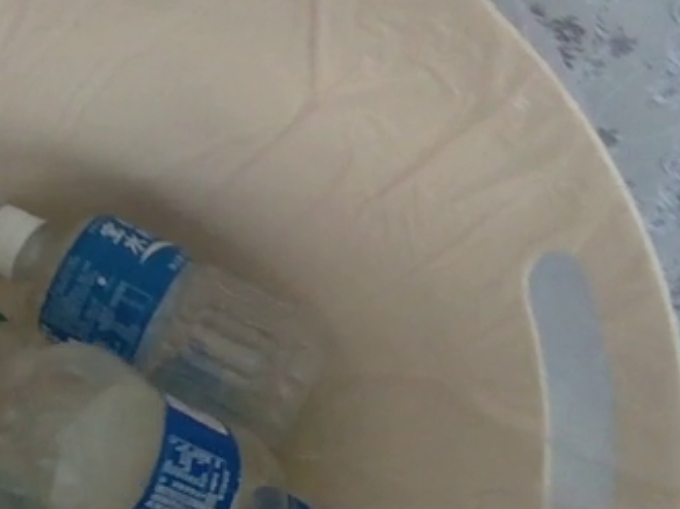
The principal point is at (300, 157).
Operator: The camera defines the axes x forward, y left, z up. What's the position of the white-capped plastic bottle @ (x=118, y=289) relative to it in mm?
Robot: (353, 80, -57)
